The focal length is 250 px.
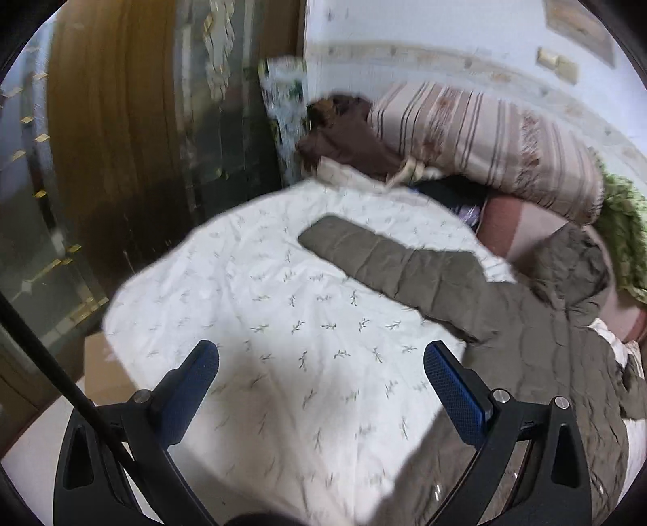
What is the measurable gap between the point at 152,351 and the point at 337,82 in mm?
1148

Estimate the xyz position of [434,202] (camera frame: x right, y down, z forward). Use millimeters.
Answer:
(325, -200, 651)

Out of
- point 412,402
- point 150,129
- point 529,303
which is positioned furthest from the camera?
point 150,129

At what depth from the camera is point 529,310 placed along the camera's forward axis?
14.44 inches

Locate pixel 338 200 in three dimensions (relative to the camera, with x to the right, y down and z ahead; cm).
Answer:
(4.4, -18.6, 63.7)

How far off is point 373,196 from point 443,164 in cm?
23.2

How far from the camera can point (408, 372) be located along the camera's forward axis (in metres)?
0.297

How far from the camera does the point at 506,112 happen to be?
0.488 m

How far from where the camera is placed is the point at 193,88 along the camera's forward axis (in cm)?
57.9

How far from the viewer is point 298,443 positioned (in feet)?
0.713

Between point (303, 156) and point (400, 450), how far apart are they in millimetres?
825

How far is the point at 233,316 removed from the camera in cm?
34.2

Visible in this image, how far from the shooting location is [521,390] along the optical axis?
0.242 m

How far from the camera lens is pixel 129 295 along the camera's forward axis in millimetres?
351

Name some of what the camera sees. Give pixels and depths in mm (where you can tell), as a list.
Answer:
- cardboard box (105, 372)
- jacket (526, 340): 299 mm
- sheet (259, 308): 361 mm

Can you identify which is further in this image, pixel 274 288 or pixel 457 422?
pixel 274 288

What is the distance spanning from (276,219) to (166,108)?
0.545m

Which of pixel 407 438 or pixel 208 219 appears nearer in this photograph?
pixel 407 438
